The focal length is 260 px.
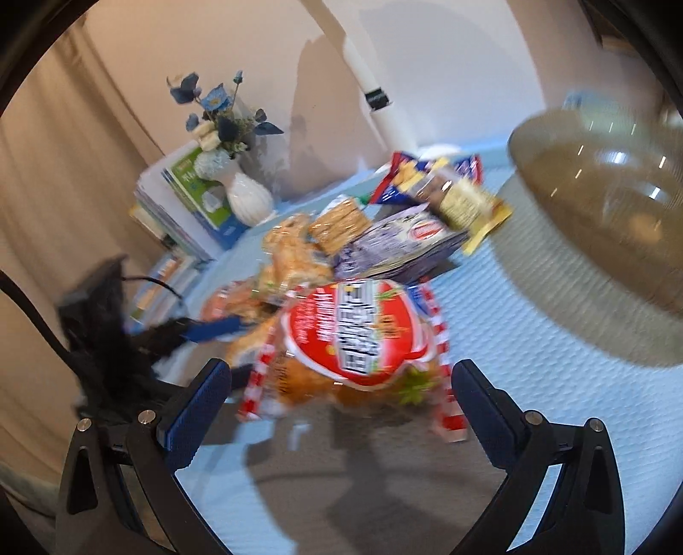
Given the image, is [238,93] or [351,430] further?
[238,93]

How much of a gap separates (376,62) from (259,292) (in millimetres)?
406

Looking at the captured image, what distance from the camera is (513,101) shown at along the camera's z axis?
0.874 ft

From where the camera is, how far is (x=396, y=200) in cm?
26.5

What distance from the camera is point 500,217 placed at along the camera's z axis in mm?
199

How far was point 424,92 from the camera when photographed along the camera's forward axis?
32.8 cm

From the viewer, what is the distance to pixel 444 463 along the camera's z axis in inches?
4.24

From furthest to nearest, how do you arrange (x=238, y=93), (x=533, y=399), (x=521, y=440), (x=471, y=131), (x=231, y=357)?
(x=238, y=93) → (x=471, y=131) → (x=231, y=357) → (x=533, y=399) → (x=521, y=440)

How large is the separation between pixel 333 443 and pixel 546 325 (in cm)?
15.6

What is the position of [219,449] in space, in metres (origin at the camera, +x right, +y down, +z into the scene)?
(-0.107, 0.148, 0.184)

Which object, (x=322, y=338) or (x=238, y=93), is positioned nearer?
(x=322, y=338)

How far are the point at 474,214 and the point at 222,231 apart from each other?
0.552 meters

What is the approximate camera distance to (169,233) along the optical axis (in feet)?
1.948

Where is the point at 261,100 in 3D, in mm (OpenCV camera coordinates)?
(-168, -397, 443)

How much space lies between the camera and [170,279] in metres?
0.543

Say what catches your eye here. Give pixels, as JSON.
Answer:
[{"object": "ribbed glass bowl", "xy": [605, 221]}, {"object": "red-and-white striped bag", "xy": [354, 341]}]

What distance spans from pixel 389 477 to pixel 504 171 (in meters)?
0.318

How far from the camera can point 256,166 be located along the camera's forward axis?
602mm
